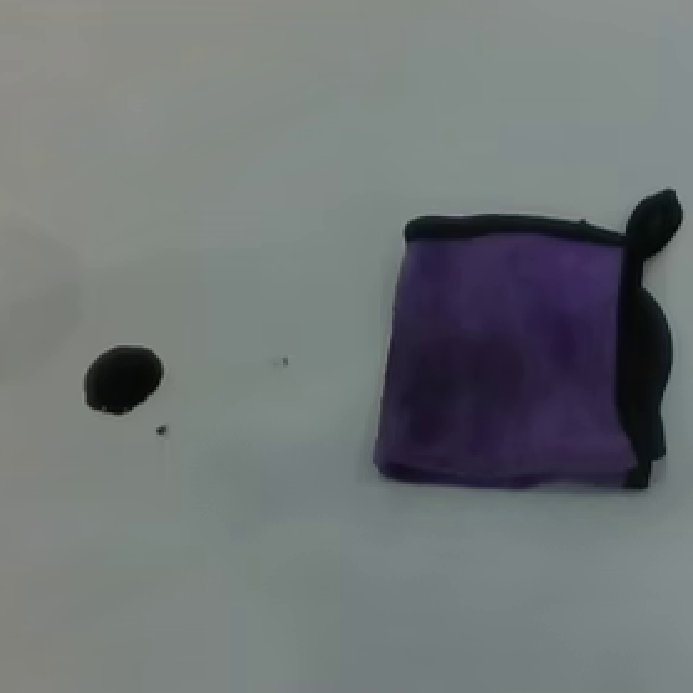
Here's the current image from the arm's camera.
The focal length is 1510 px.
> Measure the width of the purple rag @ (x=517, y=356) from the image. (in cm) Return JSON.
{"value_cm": 11.1}
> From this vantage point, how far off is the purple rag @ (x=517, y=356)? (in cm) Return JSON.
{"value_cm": 58.5}
